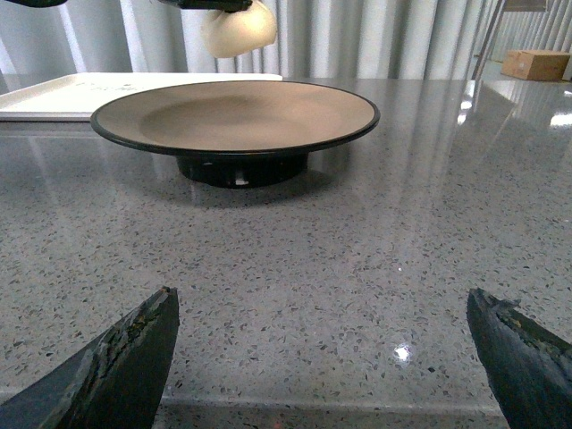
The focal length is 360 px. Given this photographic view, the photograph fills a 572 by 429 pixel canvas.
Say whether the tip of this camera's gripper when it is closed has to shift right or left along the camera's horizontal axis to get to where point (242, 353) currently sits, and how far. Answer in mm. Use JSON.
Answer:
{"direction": "left", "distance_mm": 26}

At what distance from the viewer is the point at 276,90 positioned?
1.210ft

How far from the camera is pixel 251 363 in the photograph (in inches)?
5.52

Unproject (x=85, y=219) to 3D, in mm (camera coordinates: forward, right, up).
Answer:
(236, -134, 0)

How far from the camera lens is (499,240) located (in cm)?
21.3

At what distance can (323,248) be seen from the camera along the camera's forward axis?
206mm

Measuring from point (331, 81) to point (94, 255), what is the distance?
568mm

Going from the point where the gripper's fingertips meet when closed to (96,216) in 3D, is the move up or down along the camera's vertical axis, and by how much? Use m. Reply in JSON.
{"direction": "up", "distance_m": 0.024}

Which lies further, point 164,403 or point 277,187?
point 277,187

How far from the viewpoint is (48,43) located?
0.72 meters

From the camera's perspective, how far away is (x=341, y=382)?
0.436 feet

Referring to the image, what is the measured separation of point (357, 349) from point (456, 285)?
0.223ft

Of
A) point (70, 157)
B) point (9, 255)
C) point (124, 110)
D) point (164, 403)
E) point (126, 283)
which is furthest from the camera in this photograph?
point (70, 157)

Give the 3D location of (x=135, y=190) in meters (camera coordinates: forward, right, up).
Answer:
(0.273, -0.116, 0.022)

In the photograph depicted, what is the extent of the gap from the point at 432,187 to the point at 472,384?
174 mm

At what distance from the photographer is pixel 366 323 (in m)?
0.16

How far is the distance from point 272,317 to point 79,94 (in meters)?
0.55

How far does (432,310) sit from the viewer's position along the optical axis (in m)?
0.16

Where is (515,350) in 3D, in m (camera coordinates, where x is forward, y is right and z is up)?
(0.081, 0.052, -0.030)

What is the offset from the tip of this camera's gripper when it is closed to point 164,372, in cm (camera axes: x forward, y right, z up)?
(-0.9, -3.9, -1.7)

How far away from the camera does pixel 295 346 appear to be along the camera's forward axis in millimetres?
147

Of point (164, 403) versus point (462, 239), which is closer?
point (164, 403)

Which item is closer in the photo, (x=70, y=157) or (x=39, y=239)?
(x=39, y=239)

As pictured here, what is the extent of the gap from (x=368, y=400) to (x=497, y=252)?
0.13 m

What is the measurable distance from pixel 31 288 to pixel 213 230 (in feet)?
0.32

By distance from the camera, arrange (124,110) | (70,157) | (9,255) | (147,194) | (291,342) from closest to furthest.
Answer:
(291,342) → (9,255) → (147,194) → (124,110) → (70,157)

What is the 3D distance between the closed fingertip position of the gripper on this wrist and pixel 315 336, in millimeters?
58
